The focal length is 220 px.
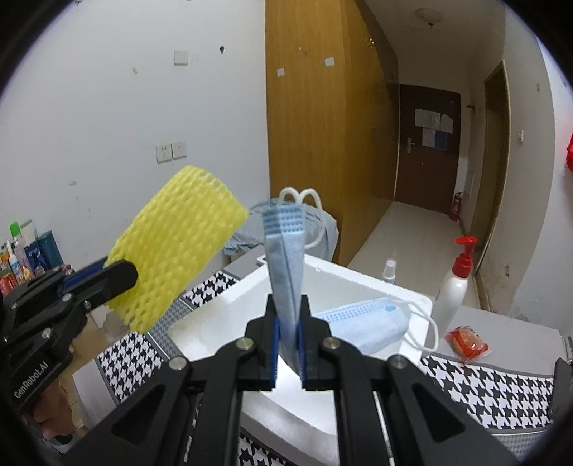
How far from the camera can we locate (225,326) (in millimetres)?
186

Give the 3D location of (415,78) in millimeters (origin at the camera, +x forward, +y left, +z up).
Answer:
(2284, -2049, 2639)

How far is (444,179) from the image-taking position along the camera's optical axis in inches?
108.76

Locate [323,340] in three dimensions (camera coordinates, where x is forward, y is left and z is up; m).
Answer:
(0.080, -0.014, -0.038)

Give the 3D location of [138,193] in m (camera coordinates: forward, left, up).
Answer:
(0.844, 0.702, 0.238)

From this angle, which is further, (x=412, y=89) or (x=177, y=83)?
(x=412, y=89)

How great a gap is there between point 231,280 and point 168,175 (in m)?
0.790

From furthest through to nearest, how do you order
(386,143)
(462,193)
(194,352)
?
(462,193)
(386,143)
(194,352)

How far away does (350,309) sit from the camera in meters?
0.136

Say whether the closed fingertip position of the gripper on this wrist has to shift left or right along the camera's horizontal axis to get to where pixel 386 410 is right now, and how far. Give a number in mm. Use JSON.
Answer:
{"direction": "right", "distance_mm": 33}

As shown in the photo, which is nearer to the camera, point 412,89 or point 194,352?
point 194,352

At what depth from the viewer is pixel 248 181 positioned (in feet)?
4.692

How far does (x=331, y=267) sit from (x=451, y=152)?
3.712 m

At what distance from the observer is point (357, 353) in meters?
0.072

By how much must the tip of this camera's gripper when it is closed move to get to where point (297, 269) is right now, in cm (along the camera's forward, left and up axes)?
(-3.2, -0.4, 2.5)

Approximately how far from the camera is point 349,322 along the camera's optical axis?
12.8cm

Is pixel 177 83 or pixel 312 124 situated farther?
pixel 312 124

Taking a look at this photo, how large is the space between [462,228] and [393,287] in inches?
128.14

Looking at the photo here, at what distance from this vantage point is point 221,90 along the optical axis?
1.014 m

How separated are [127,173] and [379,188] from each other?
2307 millimetres

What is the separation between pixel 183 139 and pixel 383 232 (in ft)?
7.338

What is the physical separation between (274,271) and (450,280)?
26.0 centimetres

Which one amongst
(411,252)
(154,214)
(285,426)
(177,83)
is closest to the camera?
(285,426)

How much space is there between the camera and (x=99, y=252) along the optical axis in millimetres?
733

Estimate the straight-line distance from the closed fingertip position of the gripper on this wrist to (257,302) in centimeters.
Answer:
9.7

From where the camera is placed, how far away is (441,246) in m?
2.063

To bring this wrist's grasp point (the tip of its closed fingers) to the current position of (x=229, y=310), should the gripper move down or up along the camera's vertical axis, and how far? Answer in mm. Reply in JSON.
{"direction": "down", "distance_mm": 25}
